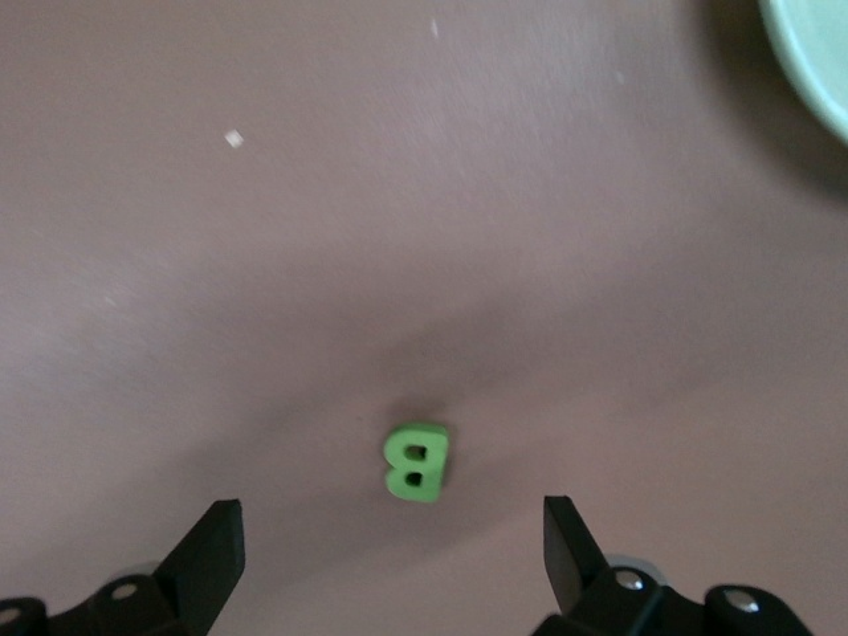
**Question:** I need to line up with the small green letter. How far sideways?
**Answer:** Just about 0.7 cm right.

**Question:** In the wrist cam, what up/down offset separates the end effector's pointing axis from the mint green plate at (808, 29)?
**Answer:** Just 15.7 cm up.

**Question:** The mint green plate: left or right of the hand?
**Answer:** The mint green plate? right.

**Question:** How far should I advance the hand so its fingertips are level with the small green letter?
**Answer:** Still 4.4 cm.

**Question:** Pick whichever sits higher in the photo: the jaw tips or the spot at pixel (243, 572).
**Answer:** In the photo, the jaw tips appear higher than the spot at pixel (243, 572).

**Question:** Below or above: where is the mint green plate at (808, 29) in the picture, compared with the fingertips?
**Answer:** In the picture, the mint green plate at (808, 29) is above the fingertips.

